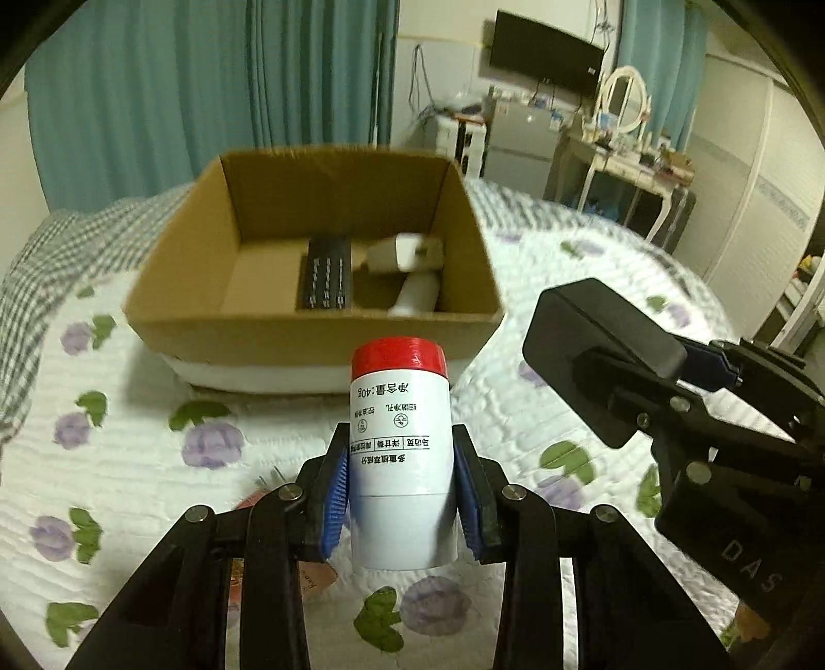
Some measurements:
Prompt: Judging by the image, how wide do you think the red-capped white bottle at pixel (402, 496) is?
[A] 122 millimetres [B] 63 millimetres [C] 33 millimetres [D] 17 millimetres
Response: C

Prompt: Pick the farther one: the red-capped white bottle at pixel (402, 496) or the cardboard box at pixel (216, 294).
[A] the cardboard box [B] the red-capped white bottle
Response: A

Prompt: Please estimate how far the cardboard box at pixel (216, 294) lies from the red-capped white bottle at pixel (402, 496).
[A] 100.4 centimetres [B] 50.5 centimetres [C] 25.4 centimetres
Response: C

